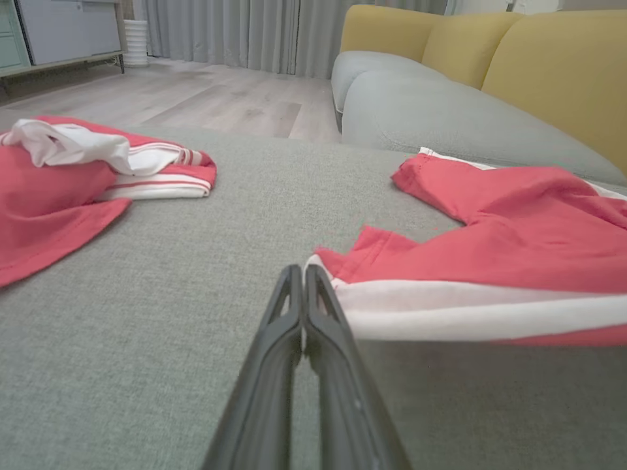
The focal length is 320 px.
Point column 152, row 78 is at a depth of 2481 millimetres.
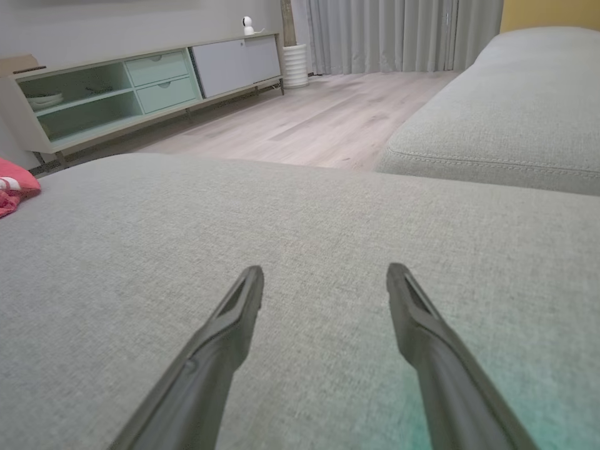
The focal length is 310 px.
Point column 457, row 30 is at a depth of 2826 millimetres.
